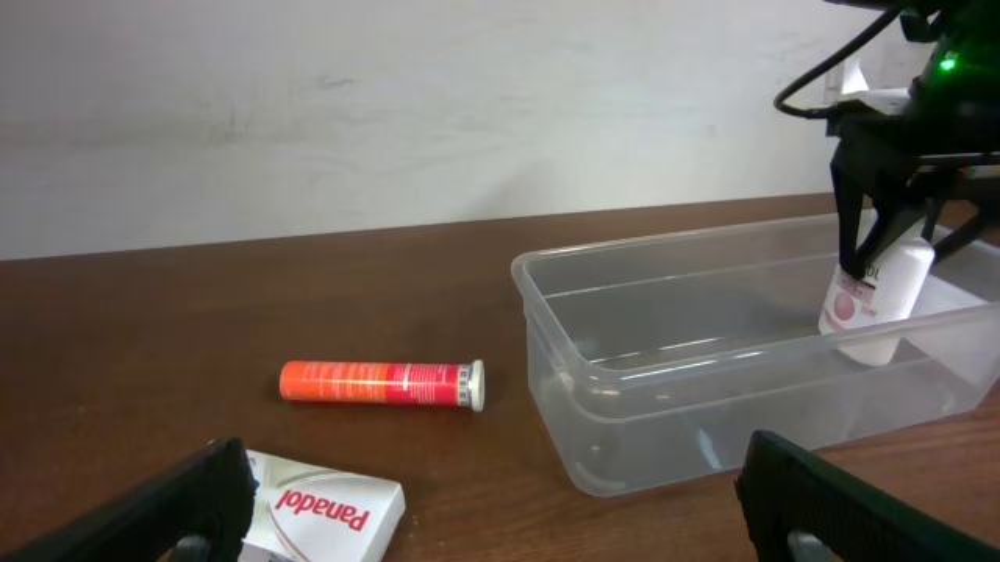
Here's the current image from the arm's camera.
How far forward must the end effector still travel before its fingertips come level with the box at x=744, y=377?
Answer:
13.9 cm.
What's the lateral misalignment of the box at x=744, y=377 relative to the jaws?
Answer:
Right 12.4 cm.
